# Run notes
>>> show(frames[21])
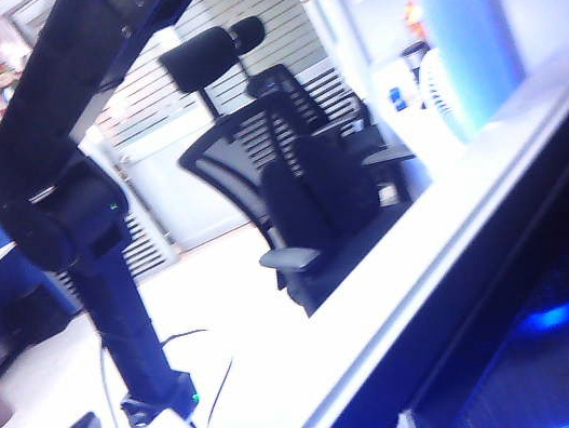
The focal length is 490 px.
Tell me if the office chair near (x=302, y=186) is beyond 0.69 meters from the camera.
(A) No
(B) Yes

B

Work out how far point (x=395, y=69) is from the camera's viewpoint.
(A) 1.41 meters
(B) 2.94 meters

A

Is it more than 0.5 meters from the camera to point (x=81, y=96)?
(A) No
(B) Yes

A

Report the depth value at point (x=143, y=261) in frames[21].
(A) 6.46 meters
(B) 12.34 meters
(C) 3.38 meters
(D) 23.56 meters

C

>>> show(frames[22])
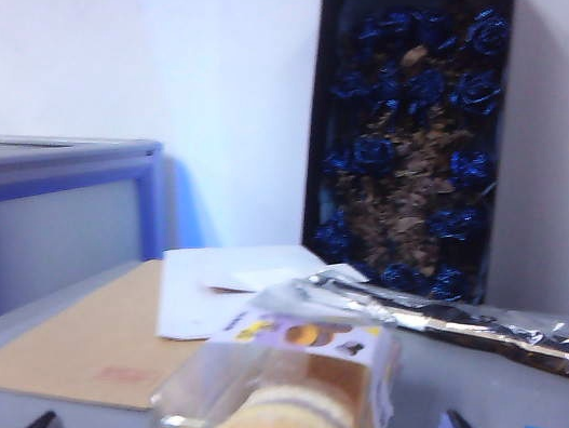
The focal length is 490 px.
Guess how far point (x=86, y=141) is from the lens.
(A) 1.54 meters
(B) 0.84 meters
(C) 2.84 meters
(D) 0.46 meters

B

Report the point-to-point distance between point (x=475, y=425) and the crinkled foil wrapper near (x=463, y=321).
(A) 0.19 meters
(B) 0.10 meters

B

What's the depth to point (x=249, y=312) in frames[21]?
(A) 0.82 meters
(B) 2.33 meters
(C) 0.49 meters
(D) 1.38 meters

B

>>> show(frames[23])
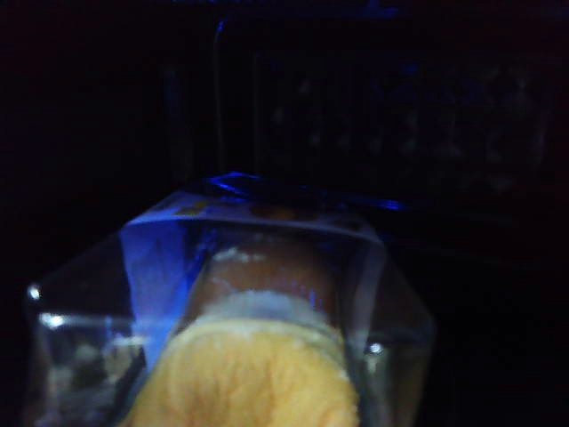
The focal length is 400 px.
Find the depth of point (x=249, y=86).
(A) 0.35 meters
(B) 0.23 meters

A

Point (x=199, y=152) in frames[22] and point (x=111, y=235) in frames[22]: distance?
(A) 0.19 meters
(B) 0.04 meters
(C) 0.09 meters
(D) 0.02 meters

A

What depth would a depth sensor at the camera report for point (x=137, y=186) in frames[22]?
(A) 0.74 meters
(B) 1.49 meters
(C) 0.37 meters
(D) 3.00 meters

A

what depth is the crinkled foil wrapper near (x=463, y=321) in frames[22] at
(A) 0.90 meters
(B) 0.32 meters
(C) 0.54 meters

B

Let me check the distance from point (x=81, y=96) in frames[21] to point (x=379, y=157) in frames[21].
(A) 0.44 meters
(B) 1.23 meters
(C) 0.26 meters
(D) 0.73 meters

B

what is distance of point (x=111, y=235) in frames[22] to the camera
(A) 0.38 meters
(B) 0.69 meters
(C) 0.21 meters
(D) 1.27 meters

B

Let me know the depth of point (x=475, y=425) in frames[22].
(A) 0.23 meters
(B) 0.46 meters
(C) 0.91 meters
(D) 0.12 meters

A

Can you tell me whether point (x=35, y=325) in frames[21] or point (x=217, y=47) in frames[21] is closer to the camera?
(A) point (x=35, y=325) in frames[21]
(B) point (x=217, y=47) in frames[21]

B

